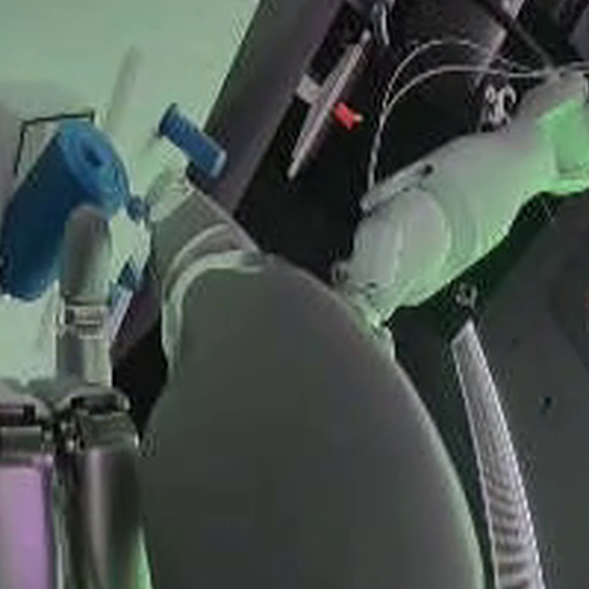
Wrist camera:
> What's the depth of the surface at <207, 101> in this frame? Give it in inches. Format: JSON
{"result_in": 11.7}
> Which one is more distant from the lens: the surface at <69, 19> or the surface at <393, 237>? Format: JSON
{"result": "surface at <393, 237>"}
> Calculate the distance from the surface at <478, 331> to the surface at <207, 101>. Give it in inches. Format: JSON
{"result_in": 117.1}
